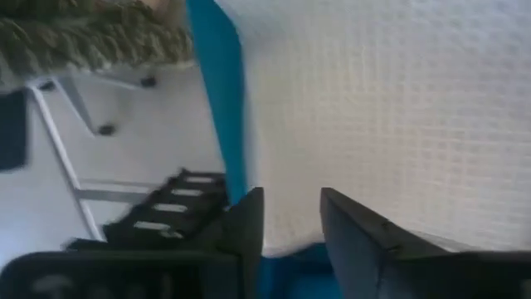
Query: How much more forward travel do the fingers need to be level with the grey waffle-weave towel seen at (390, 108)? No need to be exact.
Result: 5 centimeters
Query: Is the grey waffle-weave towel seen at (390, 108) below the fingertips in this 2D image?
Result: no
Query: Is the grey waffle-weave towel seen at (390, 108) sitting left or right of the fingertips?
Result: right
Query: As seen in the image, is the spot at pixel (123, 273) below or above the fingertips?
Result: below
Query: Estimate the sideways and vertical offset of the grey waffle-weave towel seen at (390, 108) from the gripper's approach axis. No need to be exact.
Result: 6 centimeters to the right / 3 centimeters up
